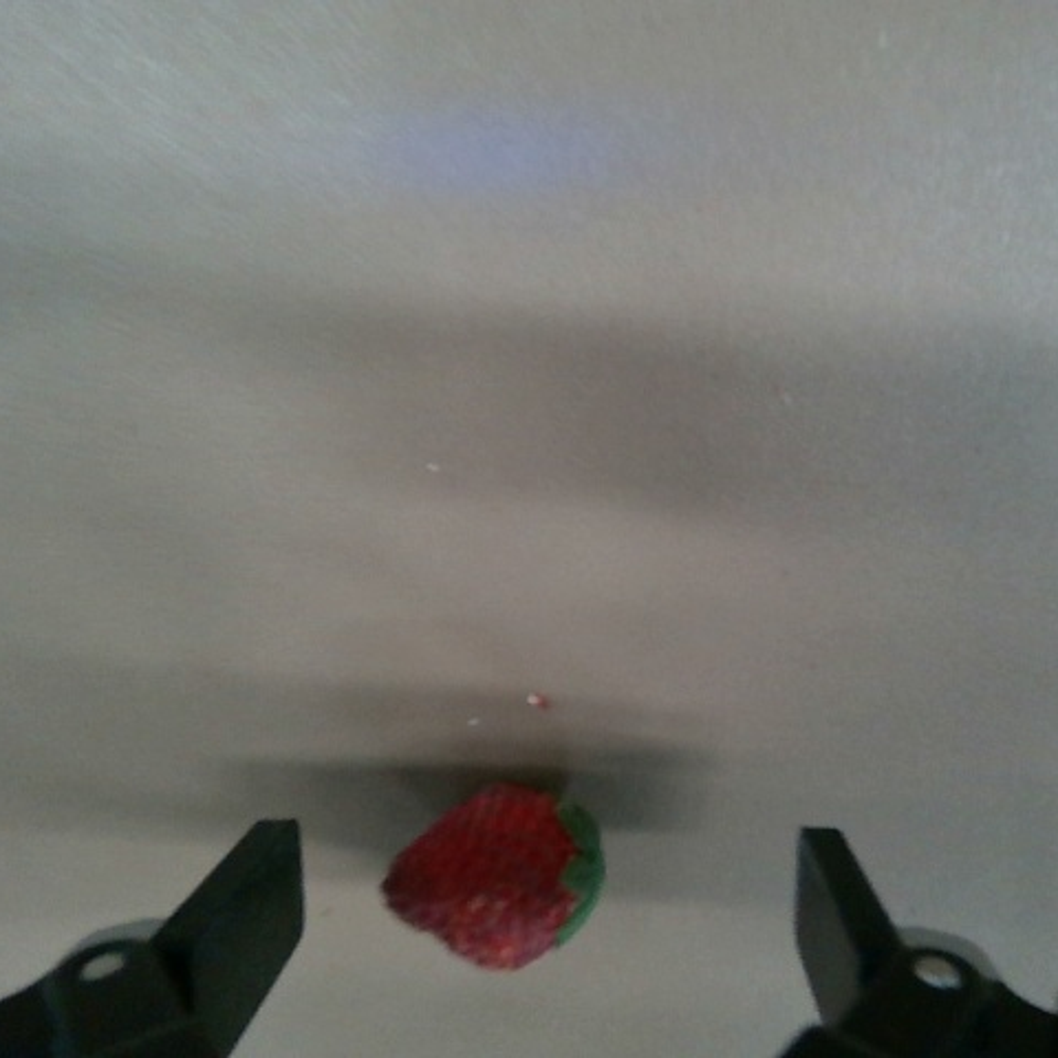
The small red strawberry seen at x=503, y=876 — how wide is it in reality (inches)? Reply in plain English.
The small red strawberry seen at x=503, y=876 has a width of 1.3 in.
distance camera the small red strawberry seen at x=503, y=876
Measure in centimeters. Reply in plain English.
Relative to the camera, the small red strawberry seen at x=503, y=876 sits at a depth of 14.7 cm.
